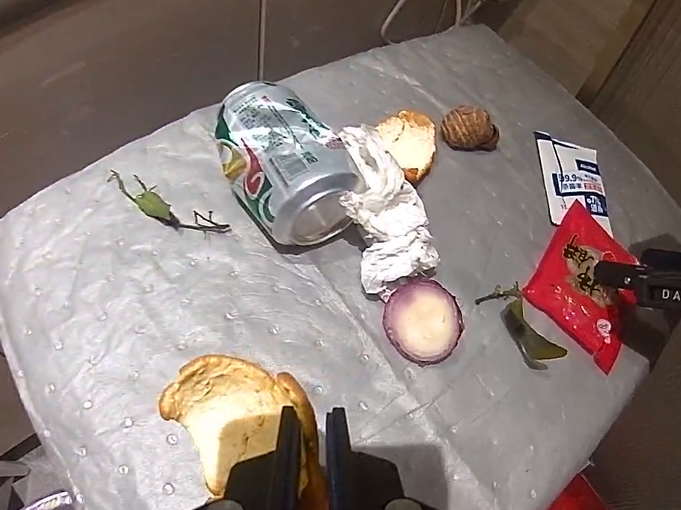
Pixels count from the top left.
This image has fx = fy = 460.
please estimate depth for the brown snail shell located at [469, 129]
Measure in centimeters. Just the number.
33.2
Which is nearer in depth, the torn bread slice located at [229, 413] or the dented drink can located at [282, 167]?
torn bread slice
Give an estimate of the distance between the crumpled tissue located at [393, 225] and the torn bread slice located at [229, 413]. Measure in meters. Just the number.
0.179
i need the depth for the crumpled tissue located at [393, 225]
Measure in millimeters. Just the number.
270
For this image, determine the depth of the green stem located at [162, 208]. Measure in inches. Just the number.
11.4
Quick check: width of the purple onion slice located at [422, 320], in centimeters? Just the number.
5.1
